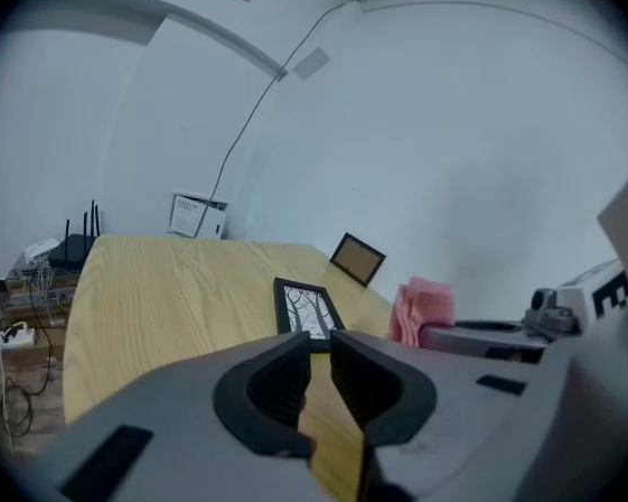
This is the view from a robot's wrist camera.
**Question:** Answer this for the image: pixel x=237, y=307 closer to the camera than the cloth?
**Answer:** No

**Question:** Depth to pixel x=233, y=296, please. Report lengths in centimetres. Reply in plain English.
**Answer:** It's about 24.7 cm away.

